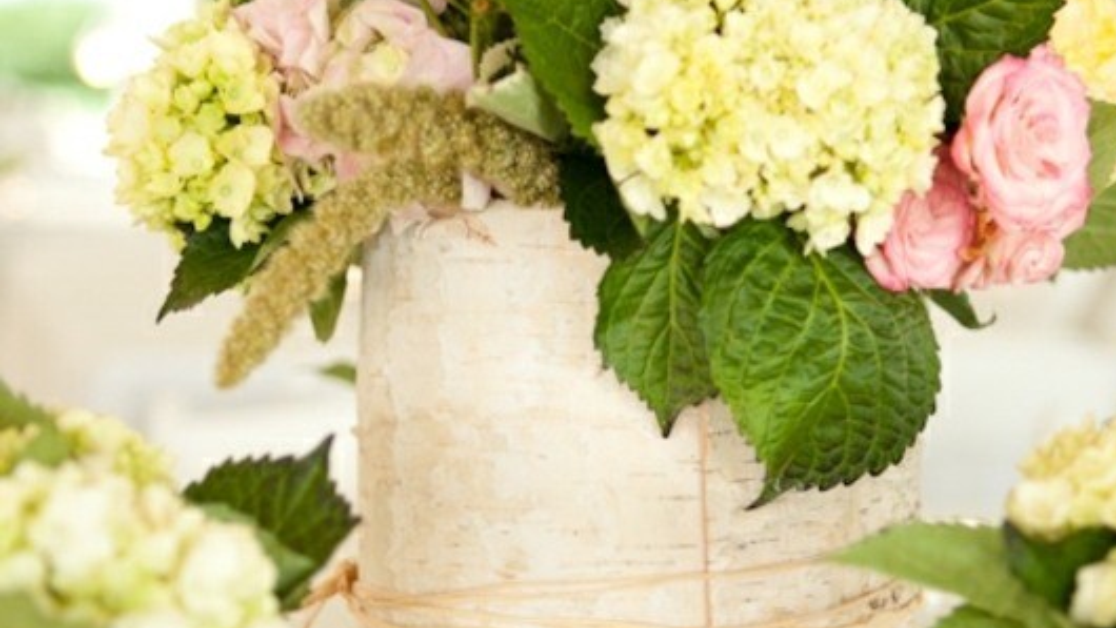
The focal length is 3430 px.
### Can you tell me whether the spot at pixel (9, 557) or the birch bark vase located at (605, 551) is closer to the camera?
the spot at pixel (9, 557)

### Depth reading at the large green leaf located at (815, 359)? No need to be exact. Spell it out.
one thousand nine millimetres

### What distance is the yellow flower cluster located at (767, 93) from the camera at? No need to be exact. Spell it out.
nine hundred seventy-eight millimetres

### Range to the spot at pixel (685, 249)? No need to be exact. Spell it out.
one thousand sixteen millimetres

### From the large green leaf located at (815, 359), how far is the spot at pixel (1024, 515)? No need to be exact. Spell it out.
one hundred eleven millimetres

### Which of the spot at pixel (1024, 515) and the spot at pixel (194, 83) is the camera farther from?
the spot at pixel (194, 83)

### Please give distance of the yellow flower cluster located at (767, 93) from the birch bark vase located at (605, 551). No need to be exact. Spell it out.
one hundred sixty millimetres

